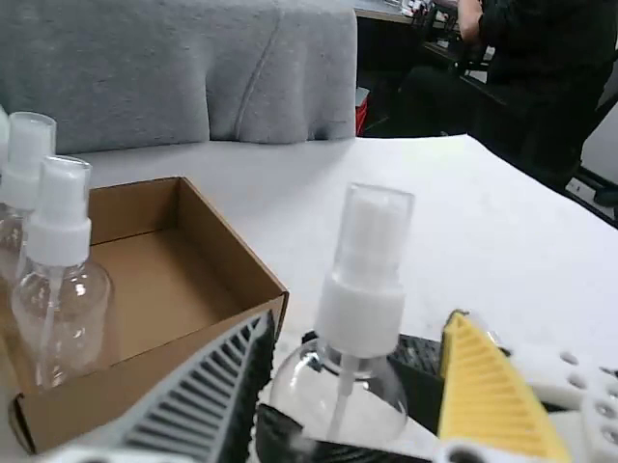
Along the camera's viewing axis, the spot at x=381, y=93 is 81 inches out.
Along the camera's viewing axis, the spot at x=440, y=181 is 22 inches out.
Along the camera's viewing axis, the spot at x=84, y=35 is 12 inches out.
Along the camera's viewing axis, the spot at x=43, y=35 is 12 inches out.
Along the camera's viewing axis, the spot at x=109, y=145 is 17 inches out.
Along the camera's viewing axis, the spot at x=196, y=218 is 14 inches out.
